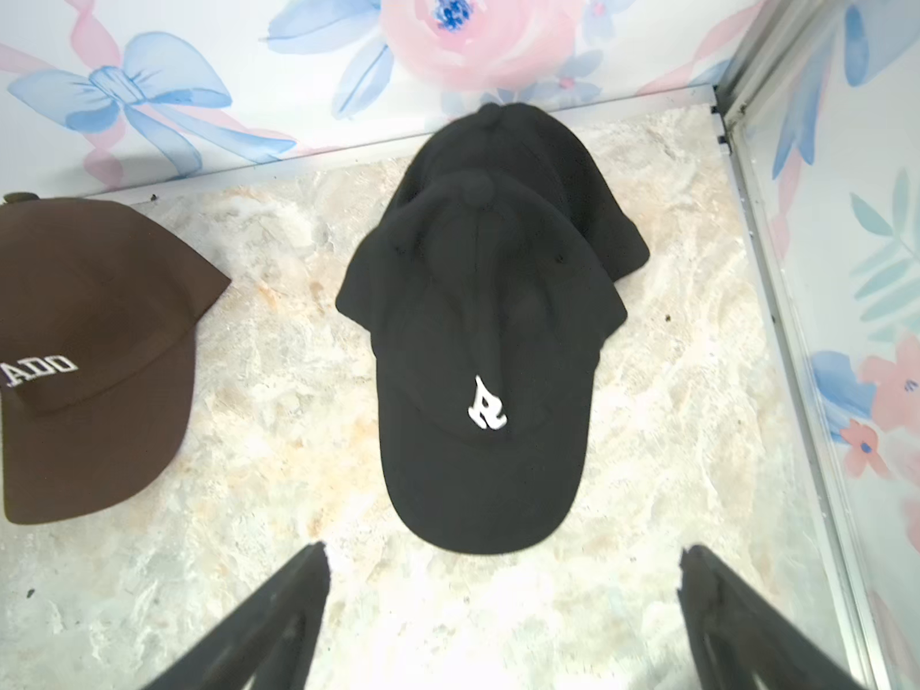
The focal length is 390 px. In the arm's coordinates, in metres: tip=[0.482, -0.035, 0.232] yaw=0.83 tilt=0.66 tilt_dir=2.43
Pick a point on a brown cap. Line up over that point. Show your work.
Brown cap: pixel (98, 292)
Going straight down, the gripper lands at: (517, 477)
Error right in the image ≈ -0.293 m
Error up in the image ≈ 0.116 m
Image right, in the arm's axes = (cos(yaw), sin(yaw)) = (cos(0.83), sin(0.83)) = (0.675, 0.738)
Image up, in the arm's axes = (-sin(yaw), cos(yaw)) = (-0.738, 0.675)
Move = error right * image right + error up * image up = -0.293 * (0.675, 0.738) + 0.116 * (-0.738, 0.675) = (-0.283, -0.138) m
Goal = tip + move = (0.482, -0.035) + (-0.283, -0.138) = (0.199, -0.173) m
Length of the move = sqrt((-0.283)^2 + (-0.138)^2) = 0.315 m
Lined up to begin with (within 0.02 m)? 0.315 >= 0.02, so no
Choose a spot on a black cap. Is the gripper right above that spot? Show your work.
Black cap: pixel (479, 292)
Going straight down, the gripper lands at: (517, 477)
Error right in the image ≈ -0.019 m
Error up in the image ≈ 0.094 m
Image right, in the arm's axes = (cos(yaw), sin(yaw)) = (cos(0.83), sin(0.83)) = (0.675, 0.738)
Image up, in the arm's axes = (-sin(yaw), cos(yaw)) = (-0.738, 0.675)
Move = error right * image right + error up * image up = -0.019 * (0.675, 0.738) + 0.094 * (-0.738, 0.675) = (-0.082, 0.049) m
Goal = tip + move = (0.482, -0.035) + (-0.082, 0.049) = (0.400, 0.014) m
Length of the move = sqrt((-0.082)^2 + 0.049^2) = 0.096 m
Lined up (within 0.02 m)? 0.096 >= 0.02, so no
